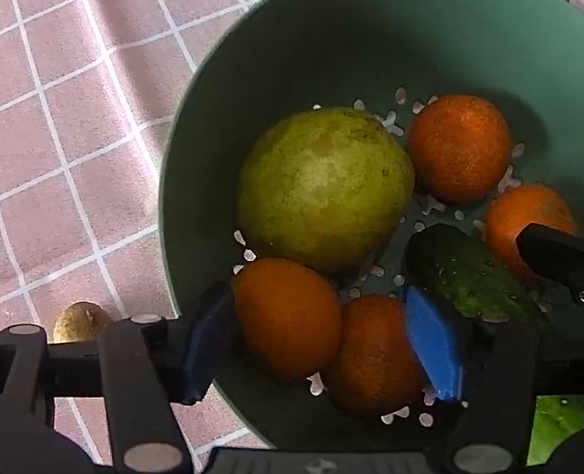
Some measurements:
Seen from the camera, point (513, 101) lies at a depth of 241 millimeters.
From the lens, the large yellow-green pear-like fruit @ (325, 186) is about 190 millimeters away.
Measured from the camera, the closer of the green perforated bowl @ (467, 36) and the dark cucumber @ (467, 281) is the dark cucumber.
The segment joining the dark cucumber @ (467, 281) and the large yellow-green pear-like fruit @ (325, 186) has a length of 61 millimeters.
